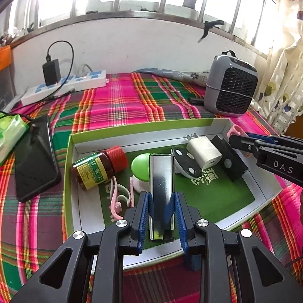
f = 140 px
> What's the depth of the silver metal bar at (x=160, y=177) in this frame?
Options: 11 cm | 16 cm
11 cm
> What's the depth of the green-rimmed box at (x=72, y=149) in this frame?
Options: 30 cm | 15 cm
15 cm
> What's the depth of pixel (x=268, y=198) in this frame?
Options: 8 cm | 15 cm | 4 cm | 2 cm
15 cm
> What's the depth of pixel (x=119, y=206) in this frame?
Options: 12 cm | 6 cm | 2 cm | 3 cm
12 cm
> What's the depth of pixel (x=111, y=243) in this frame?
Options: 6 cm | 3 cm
6 cm
